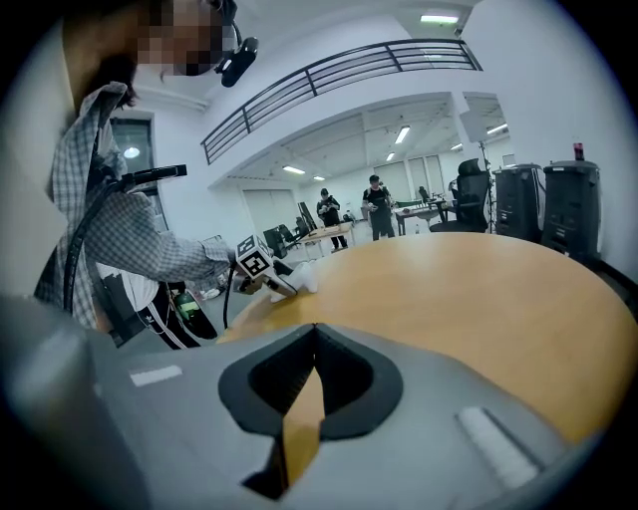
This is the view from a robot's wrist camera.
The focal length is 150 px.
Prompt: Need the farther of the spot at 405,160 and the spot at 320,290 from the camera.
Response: The spot at 405,160.

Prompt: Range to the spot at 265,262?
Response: 1.1 ft.

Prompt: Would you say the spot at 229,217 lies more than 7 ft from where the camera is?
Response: Yep.

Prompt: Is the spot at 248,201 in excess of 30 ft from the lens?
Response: Nope.

